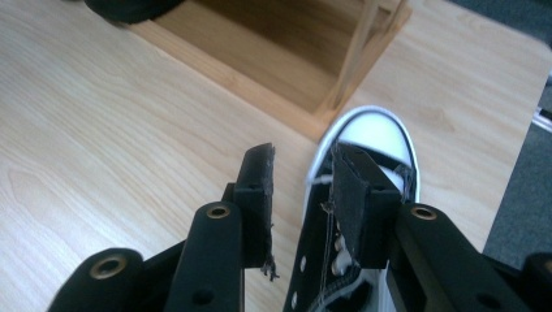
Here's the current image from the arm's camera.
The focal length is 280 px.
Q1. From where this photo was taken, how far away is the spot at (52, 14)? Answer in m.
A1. Around 0.338 m.

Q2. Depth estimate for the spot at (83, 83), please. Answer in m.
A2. Around 0.297 m.

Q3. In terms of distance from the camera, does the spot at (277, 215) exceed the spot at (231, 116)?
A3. No.

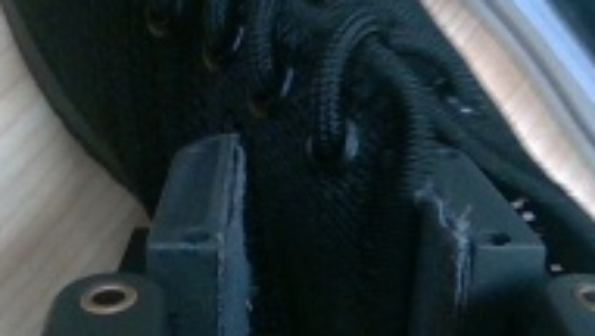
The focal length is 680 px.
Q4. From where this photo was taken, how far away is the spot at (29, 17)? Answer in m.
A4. Around 0.172 m.

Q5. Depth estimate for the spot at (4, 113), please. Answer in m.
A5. Around 0.191 m.

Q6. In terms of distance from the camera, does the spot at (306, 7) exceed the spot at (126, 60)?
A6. No.

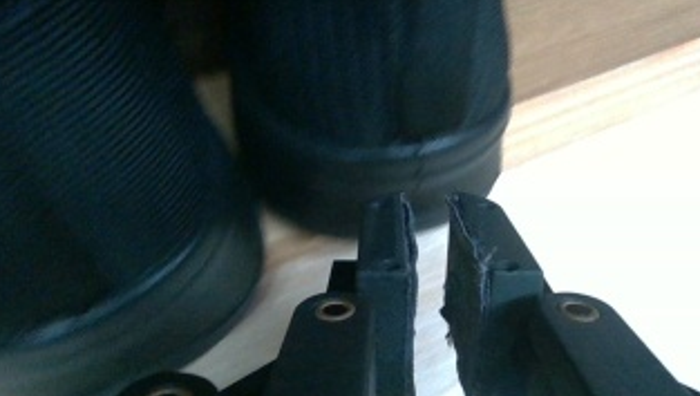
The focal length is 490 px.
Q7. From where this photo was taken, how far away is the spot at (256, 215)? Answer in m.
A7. Around 0.139 m.

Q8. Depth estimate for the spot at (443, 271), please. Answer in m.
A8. Around 0.160 m.

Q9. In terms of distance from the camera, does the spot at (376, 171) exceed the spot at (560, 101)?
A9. No.

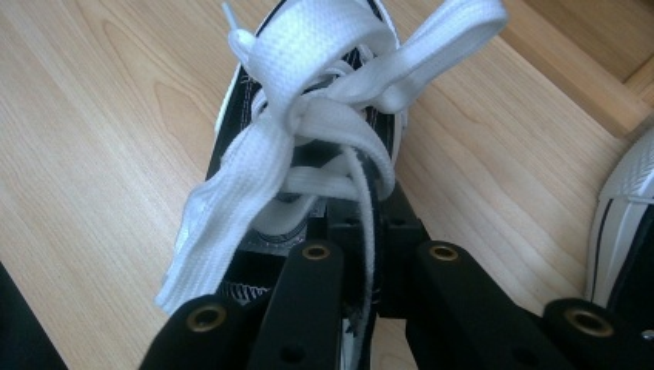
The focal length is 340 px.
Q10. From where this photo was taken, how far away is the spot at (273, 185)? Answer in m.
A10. Around 0.086 m.

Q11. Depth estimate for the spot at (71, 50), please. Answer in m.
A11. Around 0.212 m.

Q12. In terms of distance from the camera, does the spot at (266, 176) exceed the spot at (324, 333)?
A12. Yes.

